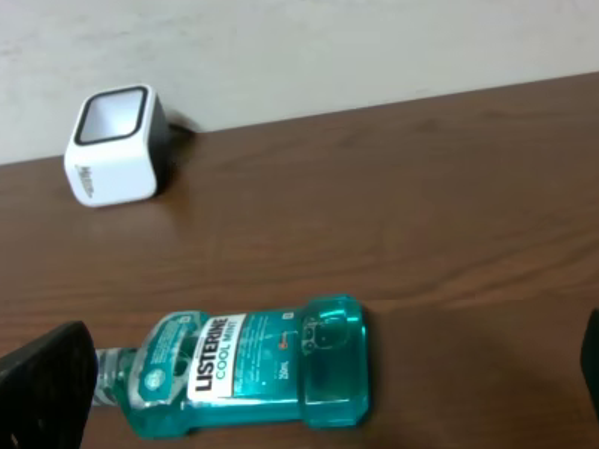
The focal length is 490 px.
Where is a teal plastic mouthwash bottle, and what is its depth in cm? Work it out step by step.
Pixel: (264, 366)
Edges: (226, 316), (233, 424)
Size in the image = √((233 - 226)² + (424 - 316)²) = 108 px
Actual size ≈ 5.9 cm
Depth = focal length · actual size / size in the image = 490 · 5.9 / 108 = 26.8 cm
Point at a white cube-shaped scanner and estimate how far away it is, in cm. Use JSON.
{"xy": [118, 146], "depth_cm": 47.0}
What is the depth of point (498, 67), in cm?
57.1
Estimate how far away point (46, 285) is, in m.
0.402
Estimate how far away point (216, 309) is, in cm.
34.7
